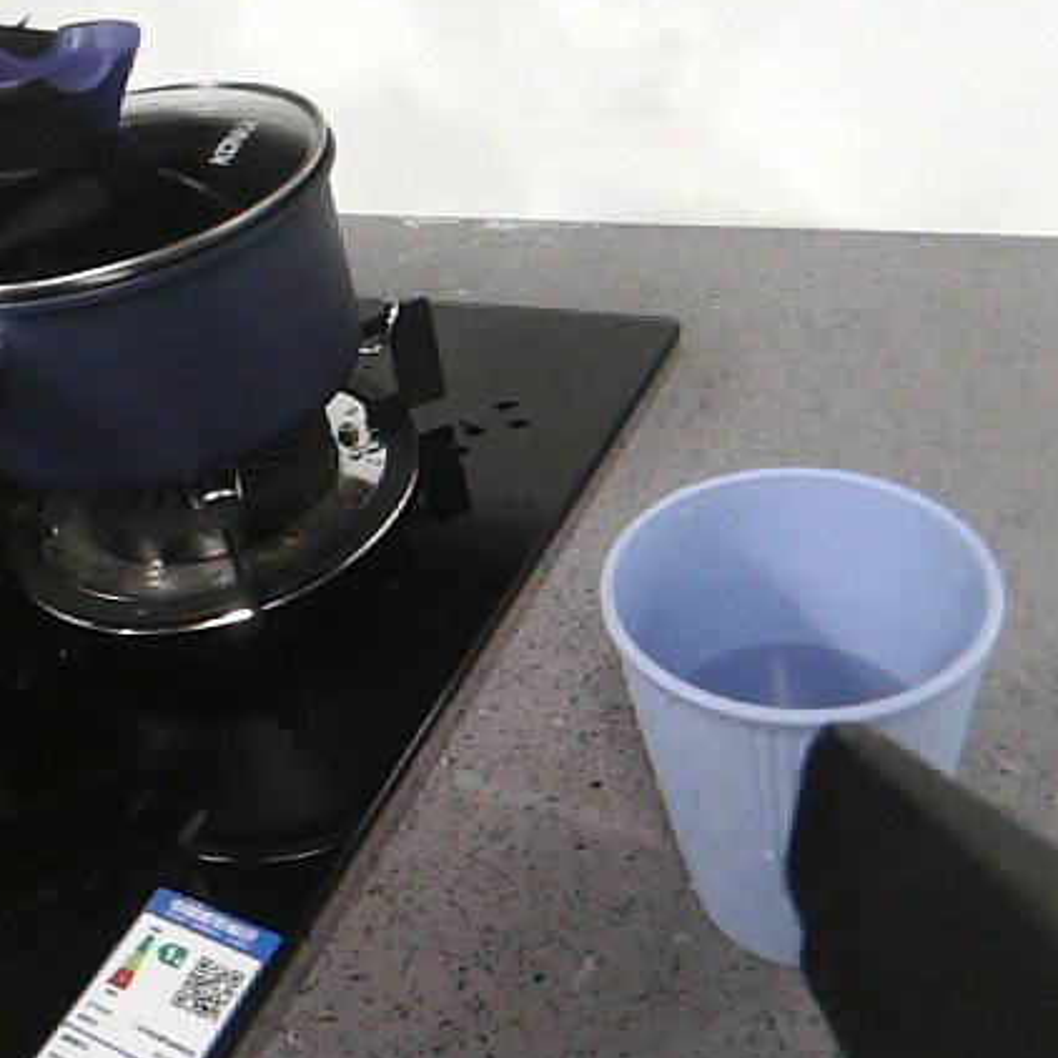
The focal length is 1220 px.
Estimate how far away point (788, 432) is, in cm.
48.9
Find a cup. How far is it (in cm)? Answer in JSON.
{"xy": [785, 602], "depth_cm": 31.6}
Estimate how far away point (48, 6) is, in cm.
75.8
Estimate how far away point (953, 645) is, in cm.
27.3
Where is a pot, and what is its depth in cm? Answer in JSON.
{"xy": [139, 309], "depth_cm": 38.8}
